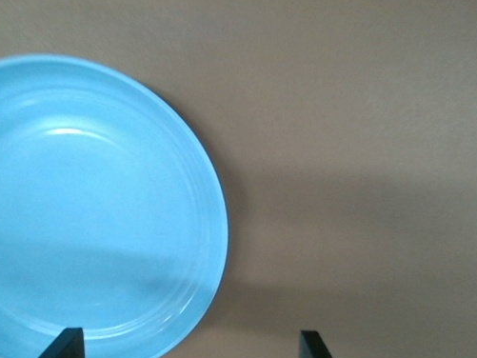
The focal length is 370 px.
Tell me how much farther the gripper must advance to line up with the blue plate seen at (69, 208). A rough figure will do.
3 in
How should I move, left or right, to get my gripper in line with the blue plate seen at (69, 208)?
Left
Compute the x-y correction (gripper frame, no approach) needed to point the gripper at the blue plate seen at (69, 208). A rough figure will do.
3 in to the left, then 2 in up
